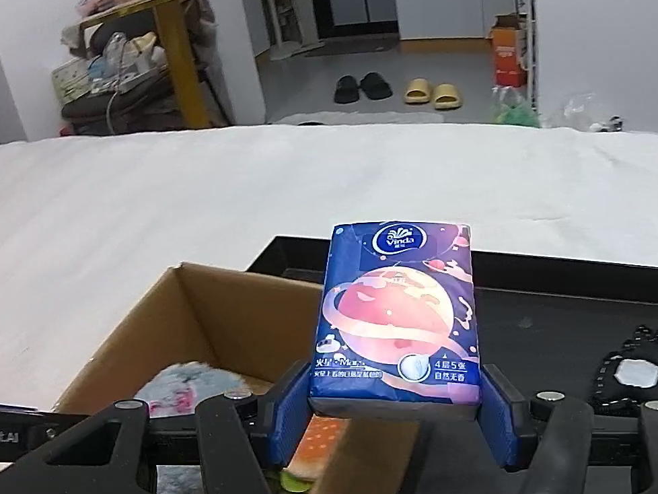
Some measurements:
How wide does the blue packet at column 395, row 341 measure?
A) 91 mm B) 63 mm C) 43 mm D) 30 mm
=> C) 43 mm
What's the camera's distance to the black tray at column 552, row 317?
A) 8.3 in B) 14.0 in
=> B) 14.0 in
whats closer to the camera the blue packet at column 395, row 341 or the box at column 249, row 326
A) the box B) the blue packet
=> B) the blue packet
